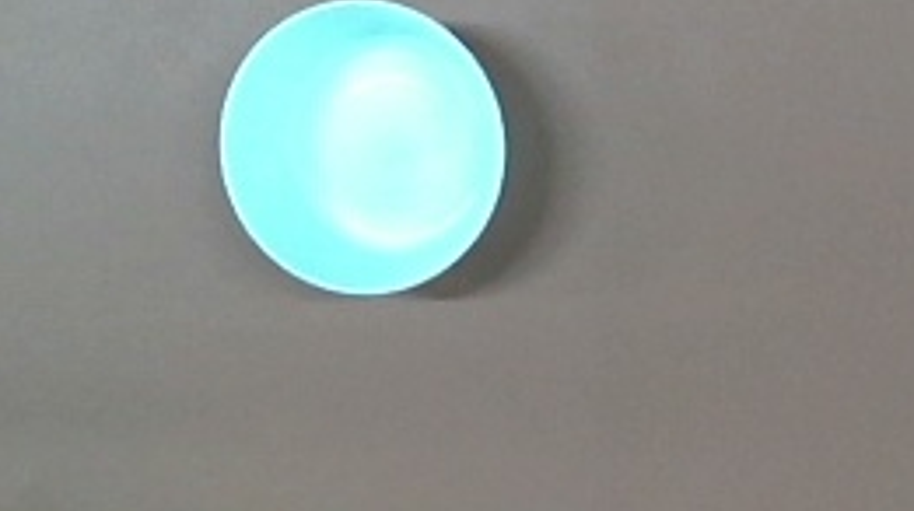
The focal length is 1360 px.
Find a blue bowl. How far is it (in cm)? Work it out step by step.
Position in the image: (358, 106)
Opposite edges: (364, 1), (364, 292)
Apparent size = 292 - 1 = 291 px
Actual size ≈ 12.2 cm
Distance from the camera = focal length × actual size / apparent size = 1360 × 12.2 / 291 = 57.0 cm
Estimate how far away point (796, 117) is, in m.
0.571
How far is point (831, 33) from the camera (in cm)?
56.5
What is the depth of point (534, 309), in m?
0.597
